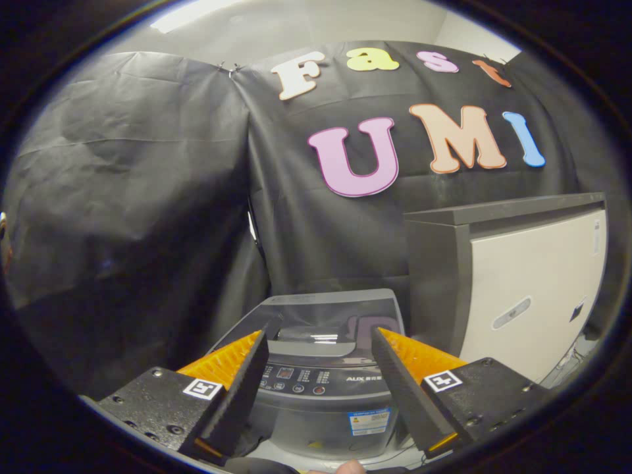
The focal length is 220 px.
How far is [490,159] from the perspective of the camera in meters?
0.48

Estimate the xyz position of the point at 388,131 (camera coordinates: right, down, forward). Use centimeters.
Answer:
(21.4, -36.5, 55.3)

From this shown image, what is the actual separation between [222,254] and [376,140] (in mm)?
603

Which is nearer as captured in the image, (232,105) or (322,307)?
(322,307)

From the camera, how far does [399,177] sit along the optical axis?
0.58m

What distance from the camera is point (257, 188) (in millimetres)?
684

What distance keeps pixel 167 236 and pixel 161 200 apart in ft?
0.32

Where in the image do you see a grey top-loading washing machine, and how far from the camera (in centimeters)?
[322, 388], 22.4 centimeters

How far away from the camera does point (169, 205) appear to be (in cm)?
42.9

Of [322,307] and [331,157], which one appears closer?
[322,307]

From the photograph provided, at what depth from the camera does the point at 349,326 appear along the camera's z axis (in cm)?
41.5

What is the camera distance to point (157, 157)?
39.7cm

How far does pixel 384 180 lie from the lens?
0.59 metres

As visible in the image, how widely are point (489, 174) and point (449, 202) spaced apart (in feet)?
0.65

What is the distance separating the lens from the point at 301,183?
0.66 metres

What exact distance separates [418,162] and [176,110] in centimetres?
75.5

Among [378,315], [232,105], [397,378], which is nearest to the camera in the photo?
[397,378]

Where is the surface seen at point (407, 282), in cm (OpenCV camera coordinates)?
(27.9, 15.5, 60.1)
